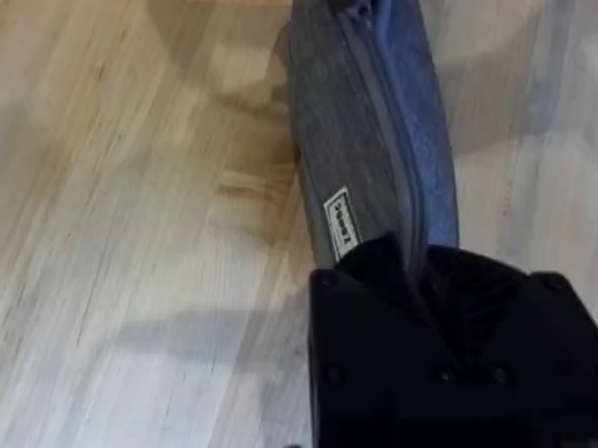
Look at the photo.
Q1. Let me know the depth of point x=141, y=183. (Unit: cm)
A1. Approx. 29.2cm

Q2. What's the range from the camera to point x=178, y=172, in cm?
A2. Approx. 29.5cm

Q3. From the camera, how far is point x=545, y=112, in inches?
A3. Approx. 12.6in

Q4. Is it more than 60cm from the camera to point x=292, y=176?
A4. No

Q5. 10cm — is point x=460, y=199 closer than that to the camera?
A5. No

